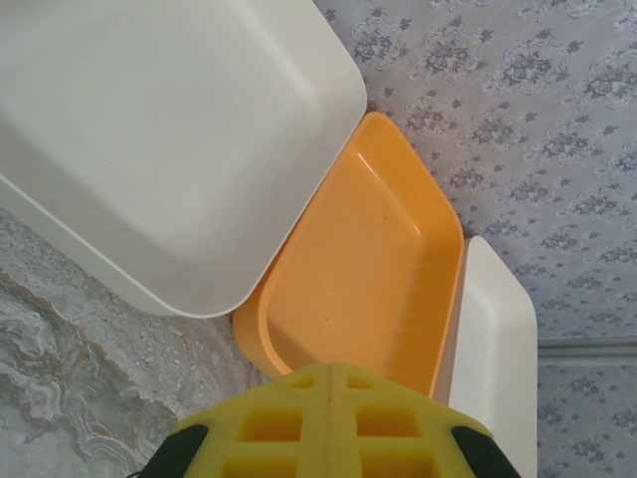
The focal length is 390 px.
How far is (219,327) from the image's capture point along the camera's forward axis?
13.89 inches

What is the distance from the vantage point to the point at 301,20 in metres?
0.442

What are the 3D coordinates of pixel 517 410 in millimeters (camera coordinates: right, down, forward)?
(312, 275, 622)

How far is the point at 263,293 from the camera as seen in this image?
0.307 meters

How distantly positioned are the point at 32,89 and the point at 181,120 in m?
0.115

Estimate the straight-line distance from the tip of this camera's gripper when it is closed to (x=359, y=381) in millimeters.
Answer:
15

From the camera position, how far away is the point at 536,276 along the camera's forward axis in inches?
26.72

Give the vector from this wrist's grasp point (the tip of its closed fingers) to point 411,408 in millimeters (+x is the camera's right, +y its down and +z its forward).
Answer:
(14, -5, -23)

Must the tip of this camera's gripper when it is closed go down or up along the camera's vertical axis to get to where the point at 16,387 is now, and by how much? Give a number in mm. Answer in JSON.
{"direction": "down", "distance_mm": 60}

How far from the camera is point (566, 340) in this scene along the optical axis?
791mm

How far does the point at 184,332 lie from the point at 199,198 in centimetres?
12.0

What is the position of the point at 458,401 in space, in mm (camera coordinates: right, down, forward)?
(208, 249, 597)

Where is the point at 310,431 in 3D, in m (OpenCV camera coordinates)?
(-0.002, 0.031, 0.063)

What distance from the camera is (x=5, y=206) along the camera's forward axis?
0.246 m

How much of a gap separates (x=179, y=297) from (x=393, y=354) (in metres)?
0.284

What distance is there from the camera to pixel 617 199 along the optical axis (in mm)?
512

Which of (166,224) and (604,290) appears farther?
(604,290)

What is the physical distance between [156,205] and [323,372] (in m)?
0.292

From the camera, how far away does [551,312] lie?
2.439 feet

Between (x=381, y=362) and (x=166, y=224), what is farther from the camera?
(x=381, y=362)

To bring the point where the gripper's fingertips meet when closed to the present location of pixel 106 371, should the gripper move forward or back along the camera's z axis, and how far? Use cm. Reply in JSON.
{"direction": "forward", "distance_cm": 19.0}

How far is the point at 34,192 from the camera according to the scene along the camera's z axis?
10.54 inches

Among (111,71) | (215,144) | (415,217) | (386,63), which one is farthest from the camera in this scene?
(415,217)

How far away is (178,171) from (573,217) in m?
0.533

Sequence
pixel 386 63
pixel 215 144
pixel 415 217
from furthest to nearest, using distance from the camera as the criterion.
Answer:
pixel 415 217 > pixel 386 63 > pixel 215 144

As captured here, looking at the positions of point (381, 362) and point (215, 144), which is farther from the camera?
point (381, 362)

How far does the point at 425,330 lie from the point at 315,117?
30.3 cm
